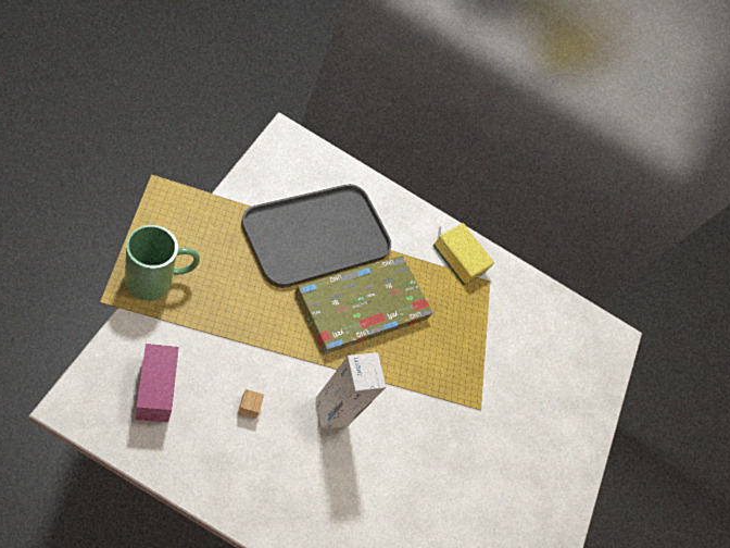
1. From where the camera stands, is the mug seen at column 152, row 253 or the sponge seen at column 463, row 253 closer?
mug
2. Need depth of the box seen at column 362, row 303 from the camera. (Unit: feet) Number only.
3.8
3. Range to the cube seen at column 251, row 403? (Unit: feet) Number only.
3.3
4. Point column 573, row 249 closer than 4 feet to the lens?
Nope.
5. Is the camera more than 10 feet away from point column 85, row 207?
Nope.
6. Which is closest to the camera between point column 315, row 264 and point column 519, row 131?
point column 315, row 264
